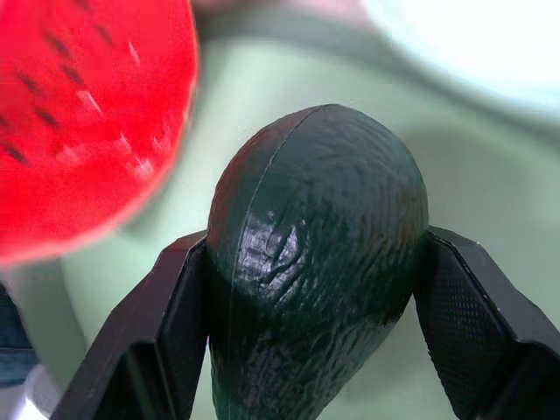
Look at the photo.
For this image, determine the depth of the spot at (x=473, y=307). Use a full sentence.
The distance from the camera to the spot at (x=473, y=307) is 2.6 inches.
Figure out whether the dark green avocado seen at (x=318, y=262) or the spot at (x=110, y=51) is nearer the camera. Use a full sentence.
Comparing how far the spot at (x=110, y=51) and the dark green avocado seen at (x=318, y=262) are from the camera, the nearer is the dark green avocado seen at (x=318, y=262).
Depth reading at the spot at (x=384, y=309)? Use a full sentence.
The estimated depth of the spot at (x=384, y=309) from the camera is 2.9 inches.
